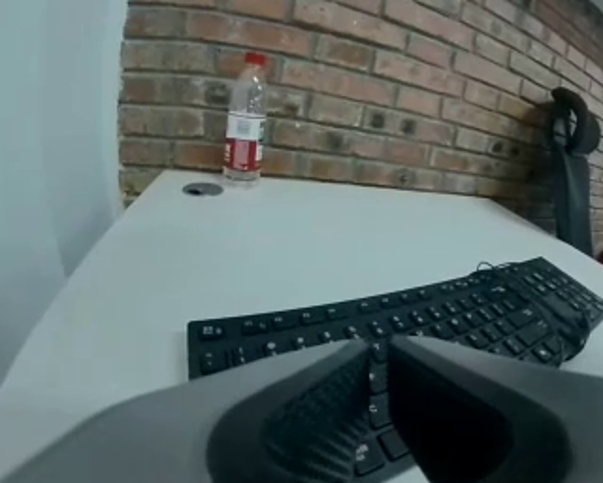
How far is the keyboard @ [398, 310] from me, looking through this camera, in meters?
Answer: Somewhere near 0.223 m.
What's the depth of the spot at pixel [421, 116] in this frame, in meters?
Answer: It's roughly 0.545 m from the lens.
Which one's further back, the spot at pixel [311, 38] or the spot at pixel [125, 234]?
Answer: The spot at pixel [311, 38] is farther.
How far is the spot at pixel [400, 149] from where the picture was taken, in meters?
Answer: I'd say 0.576 m.
I want to know how far the spot at pixel [185, 68] is from the camera. In meters, please.
Answer: It's about 0.451 m away.
Tell me how far into the scene the spot at pixel [193, 176] sits, measured from the camera. In meters, please.
Answer: Approximately 0.519 m.
Is the spot at pixel [193, 189] at less than 1 m from the camera? Return a boolean.
Answer: true
The spot at pixel [185, 68] is how far from the keyboard @ [398, 310], in meters?
Answer: It's about 0.512 m.
